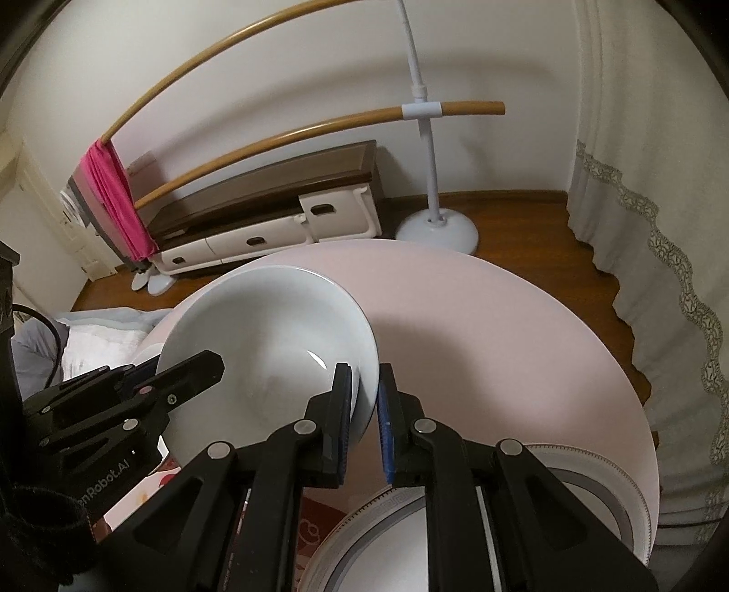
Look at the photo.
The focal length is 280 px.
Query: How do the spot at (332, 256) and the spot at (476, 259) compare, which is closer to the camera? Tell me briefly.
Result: Going with the spot at (476, 259).
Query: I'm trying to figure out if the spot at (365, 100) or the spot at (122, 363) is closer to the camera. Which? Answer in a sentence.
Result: It's the spot at (122, 363).
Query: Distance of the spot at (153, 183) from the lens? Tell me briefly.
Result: 135.4cm or so.
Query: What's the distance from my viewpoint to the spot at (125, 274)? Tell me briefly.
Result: Roughly 200.6cm.
